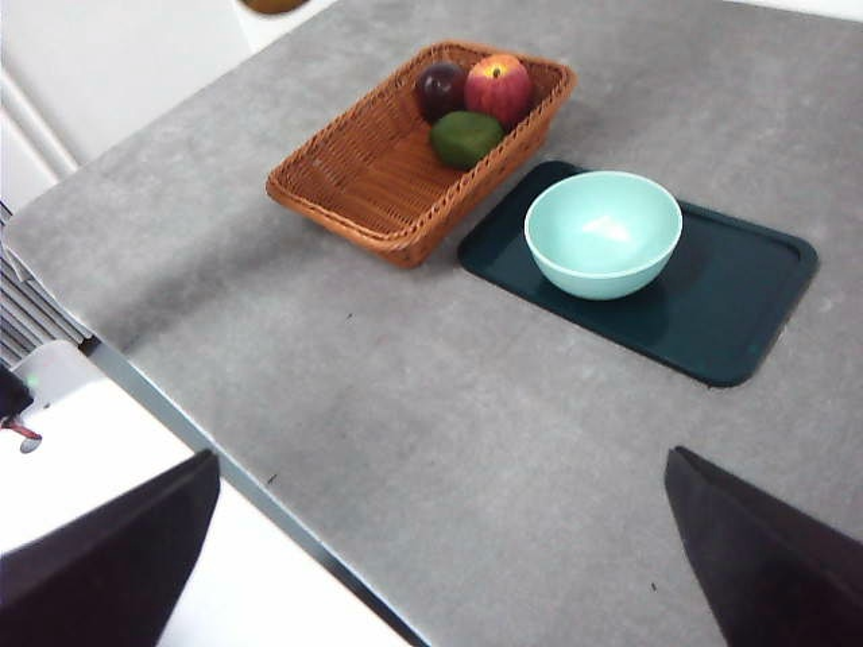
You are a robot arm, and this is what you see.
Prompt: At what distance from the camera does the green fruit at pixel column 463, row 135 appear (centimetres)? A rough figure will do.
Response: 58 centimetres

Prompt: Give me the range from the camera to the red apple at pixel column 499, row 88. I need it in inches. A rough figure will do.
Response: 23 inches

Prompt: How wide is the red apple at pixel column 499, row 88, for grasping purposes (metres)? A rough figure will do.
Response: 0.07 metres

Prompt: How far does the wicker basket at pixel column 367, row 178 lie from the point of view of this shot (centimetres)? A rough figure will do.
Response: 65 centimetres

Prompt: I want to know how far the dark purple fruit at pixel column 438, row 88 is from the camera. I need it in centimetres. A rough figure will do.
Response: 63 centimetres

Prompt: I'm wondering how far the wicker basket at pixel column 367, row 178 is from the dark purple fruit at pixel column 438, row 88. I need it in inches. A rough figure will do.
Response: 5 inches

